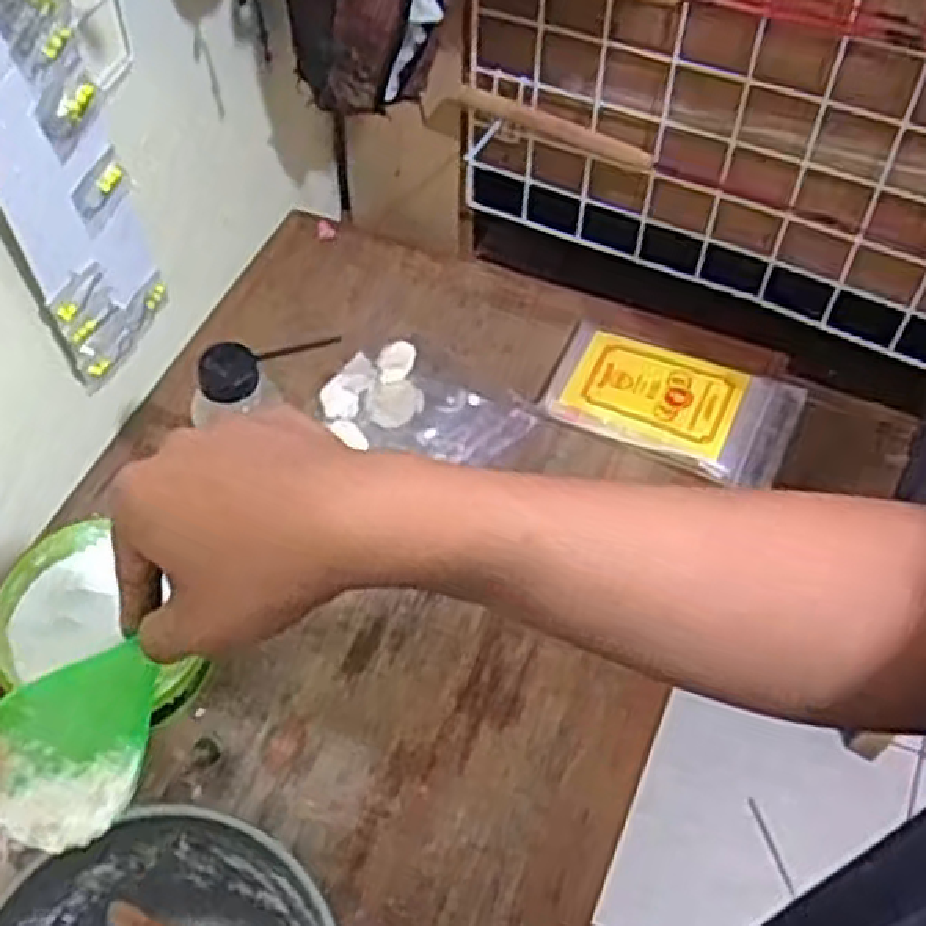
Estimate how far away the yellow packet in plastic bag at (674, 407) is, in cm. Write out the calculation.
Opposite edges: (558, 368), (789, 446)
Actual span ≈ 20.5 cm
Apparent span = √((789 − 558)² + (446 − 368)²) = 244 px
Focal length ≈ 1100 px
Distance = focal length × actual span / apparent span = 1100 × 20.5 / 244 = 92.4 cm
